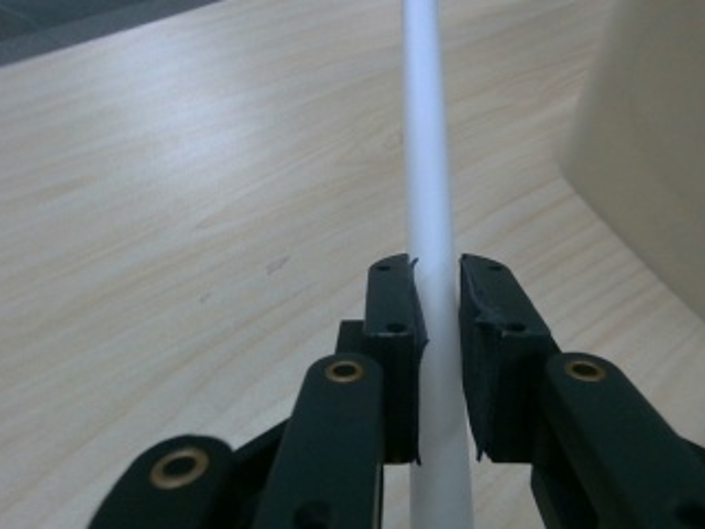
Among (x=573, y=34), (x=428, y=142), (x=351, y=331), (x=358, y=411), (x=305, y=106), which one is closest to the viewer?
(x=358, y=411)

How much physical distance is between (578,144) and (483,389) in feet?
0.54

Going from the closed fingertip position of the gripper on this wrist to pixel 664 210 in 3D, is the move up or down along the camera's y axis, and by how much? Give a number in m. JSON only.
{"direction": "up", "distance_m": 0.029}

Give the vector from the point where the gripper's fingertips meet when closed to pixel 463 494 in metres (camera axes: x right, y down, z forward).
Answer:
(-0.001, 0.033, -0.030)

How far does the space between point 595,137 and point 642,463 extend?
17.6 centimetres

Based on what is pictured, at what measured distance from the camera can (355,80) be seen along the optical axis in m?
0.27

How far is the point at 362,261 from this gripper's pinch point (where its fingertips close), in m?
0.10

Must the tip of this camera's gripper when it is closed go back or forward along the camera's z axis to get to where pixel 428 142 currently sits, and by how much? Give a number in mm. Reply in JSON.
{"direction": "forward", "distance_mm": 19}

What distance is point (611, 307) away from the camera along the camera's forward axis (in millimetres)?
189

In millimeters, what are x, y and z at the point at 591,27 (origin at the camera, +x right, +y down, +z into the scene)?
(151, -150, 288)

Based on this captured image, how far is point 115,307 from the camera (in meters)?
0.20

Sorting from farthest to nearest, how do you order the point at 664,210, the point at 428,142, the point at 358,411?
the point at 664,210, the point at 428,142, the point at 358,411

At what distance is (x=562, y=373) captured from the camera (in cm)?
6.9

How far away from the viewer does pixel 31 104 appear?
0.27m

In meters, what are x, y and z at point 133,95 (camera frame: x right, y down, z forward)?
(-0.119, -0.092, 0.273)

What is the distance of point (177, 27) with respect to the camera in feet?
1.00

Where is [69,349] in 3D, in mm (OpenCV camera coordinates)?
(-109, 33, 197)

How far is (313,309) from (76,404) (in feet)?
0.30

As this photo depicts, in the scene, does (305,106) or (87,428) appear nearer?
(87,428)

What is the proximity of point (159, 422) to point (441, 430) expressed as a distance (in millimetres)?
128

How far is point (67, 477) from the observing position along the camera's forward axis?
171 mm

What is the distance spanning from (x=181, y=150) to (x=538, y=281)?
7.24 inches

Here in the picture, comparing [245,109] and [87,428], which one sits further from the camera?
[245,109]

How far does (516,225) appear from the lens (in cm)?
21.3

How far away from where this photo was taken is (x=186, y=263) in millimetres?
213

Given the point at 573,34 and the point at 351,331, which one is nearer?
the point at 351,331

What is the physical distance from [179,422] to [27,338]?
74 mm
